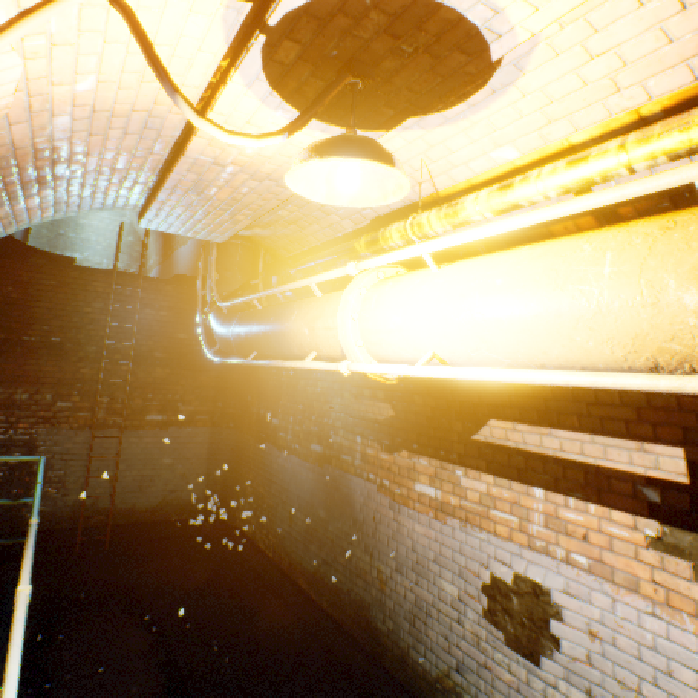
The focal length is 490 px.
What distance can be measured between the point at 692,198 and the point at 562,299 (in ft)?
4.01

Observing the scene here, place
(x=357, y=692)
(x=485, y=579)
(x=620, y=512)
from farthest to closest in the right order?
(x=357, y=692) → (x=485, y=579) → (x=620, y=512)

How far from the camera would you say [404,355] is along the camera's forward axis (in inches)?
86.8

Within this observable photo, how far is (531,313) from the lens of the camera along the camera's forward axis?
60.8 inches

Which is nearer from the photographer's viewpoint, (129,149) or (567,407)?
(129,149)

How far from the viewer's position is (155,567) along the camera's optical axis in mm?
8094

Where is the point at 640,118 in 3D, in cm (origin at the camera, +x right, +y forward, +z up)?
(118, 196, 94)

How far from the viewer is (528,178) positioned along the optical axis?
1.98 meters

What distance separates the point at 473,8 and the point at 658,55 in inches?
28.6

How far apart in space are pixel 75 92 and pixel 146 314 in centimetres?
703

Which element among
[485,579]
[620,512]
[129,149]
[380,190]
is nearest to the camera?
[380,190]

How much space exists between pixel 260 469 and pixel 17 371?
4177 millimetres

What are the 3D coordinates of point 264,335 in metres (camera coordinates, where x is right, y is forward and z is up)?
(-0.62, 3.52, 0.11)

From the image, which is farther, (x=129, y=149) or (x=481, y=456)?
(x=481, y=456)

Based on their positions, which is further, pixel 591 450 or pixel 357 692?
pixel 357 692

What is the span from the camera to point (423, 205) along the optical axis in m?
3.13

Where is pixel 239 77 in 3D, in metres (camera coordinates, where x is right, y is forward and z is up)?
(-0.47, 1.99, 1.16)

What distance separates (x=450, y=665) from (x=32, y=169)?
4.84m

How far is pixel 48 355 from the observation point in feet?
25.8

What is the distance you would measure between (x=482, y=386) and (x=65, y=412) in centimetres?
706

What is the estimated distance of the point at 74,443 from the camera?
319 inches

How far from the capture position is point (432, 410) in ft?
15.0

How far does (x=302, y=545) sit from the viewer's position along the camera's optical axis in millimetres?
6800
